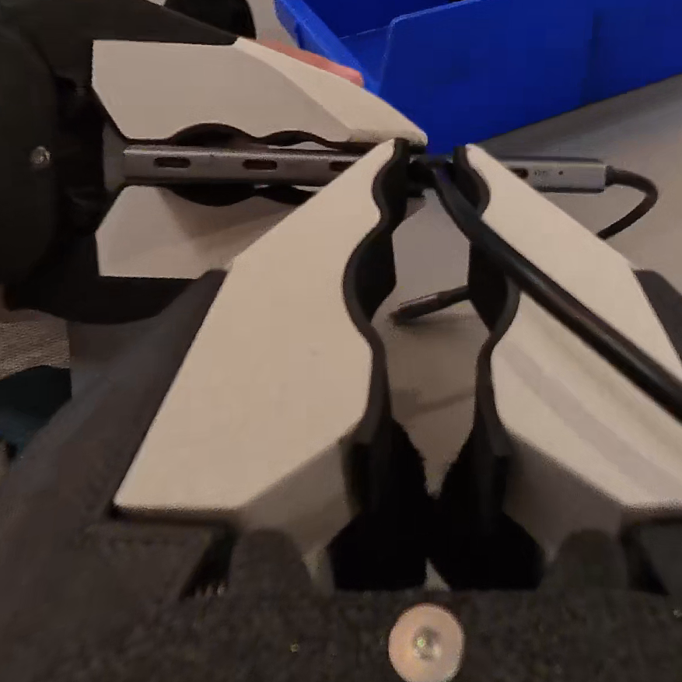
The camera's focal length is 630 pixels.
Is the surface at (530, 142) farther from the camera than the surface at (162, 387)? yes
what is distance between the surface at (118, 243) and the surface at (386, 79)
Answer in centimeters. 18.7
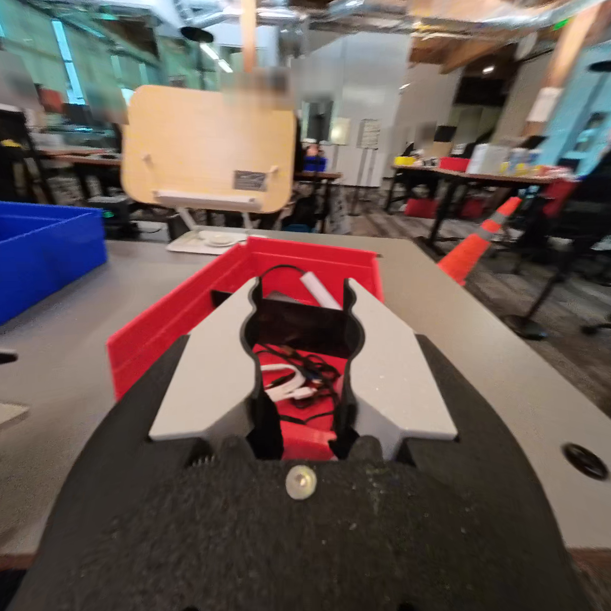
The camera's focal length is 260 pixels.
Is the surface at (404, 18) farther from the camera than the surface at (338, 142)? yes
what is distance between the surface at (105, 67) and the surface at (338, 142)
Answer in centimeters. 503.2
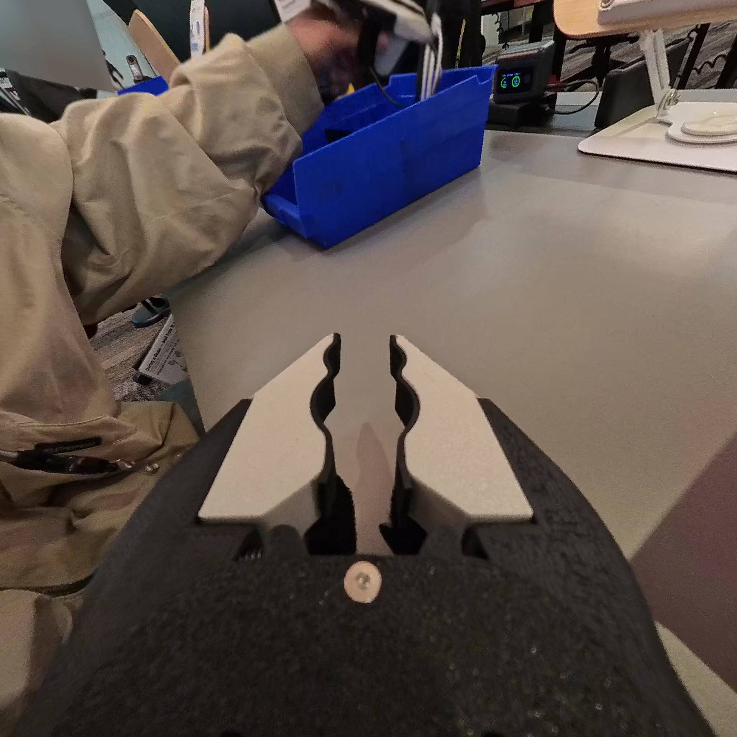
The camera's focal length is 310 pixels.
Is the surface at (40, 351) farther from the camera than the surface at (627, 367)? yes
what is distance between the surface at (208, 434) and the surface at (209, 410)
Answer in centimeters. 19.6
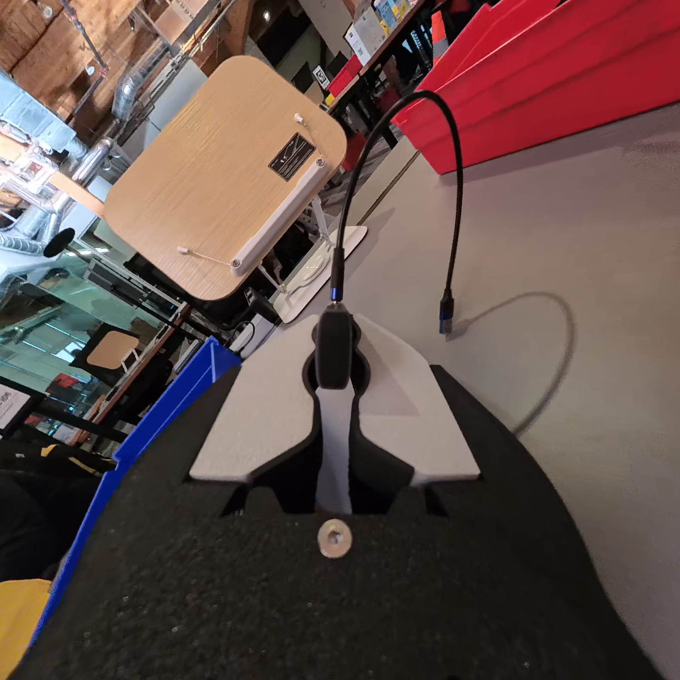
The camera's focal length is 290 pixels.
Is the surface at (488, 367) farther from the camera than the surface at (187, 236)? no
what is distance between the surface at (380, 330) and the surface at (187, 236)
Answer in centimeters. 42.0
